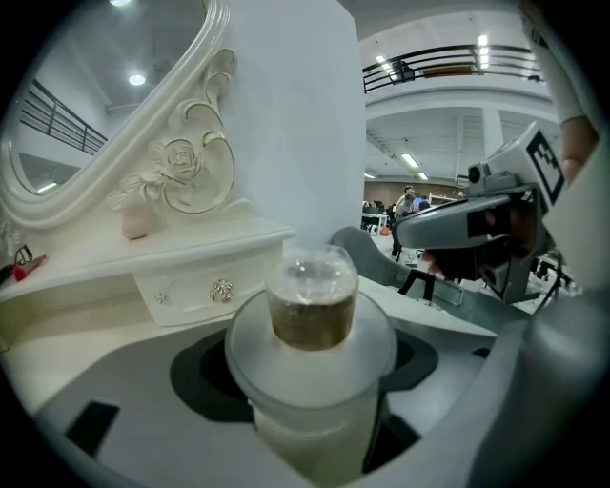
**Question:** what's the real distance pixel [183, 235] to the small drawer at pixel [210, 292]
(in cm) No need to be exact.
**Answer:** 8 cm

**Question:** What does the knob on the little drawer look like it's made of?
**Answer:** It looks like shiny metal, possibly with crystal-like stones.

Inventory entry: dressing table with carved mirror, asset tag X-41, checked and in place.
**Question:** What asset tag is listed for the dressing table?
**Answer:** Asset tag X-41

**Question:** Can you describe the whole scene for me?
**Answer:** A gripper is holding a frosted container beside a cream-white dressing table with a carved mirror frame and a small drawer. Another gripper-like device with a black-and-white marker on it is on the right. Behind it is a large indoor space with people, ceiling lights and an upper level with dark railings.

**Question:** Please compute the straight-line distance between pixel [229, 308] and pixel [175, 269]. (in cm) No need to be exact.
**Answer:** 7 cm

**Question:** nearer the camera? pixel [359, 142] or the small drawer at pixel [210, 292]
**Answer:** the small drawer at pixel [210, 292]

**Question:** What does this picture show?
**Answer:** A wide-angle view from a gripper shows a frosted container with a clear and brownish-gold top held in front of an ornate white vanity table with a mirror.

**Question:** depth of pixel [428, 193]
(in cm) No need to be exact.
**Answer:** 437 cm

